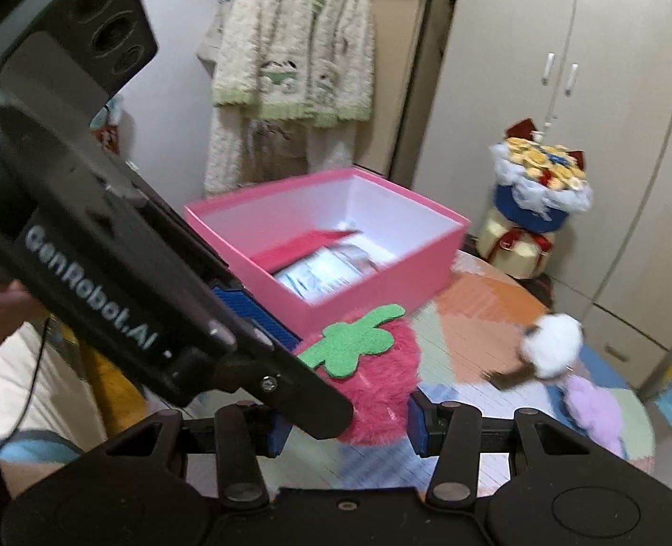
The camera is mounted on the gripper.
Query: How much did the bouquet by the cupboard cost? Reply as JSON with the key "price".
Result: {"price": "can't tell from the photo"}
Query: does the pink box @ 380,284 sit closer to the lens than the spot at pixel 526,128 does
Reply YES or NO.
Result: YES
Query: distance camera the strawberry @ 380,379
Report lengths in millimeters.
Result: 120mm
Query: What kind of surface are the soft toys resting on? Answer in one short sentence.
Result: They are on a surface covered with a multicoloured patchwork-patterned fabric.
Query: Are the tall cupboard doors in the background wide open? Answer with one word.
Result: No
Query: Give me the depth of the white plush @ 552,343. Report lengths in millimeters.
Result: 345mm
